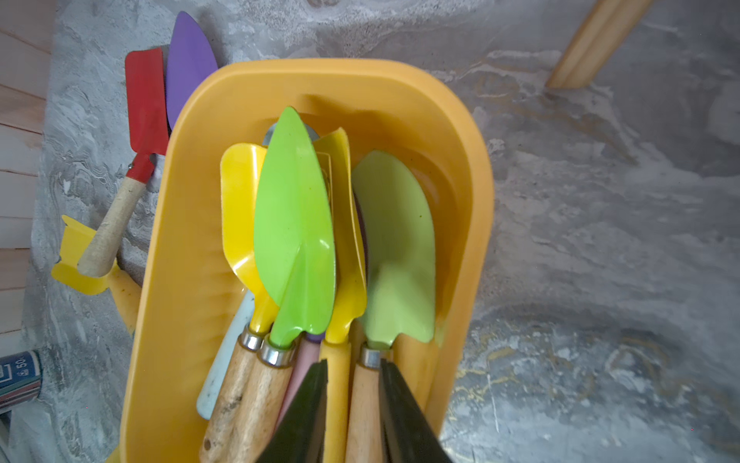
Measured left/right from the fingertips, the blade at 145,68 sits 20.3 centimetres left.
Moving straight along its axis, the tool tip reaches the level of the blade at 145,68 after 22.0 centimetres.
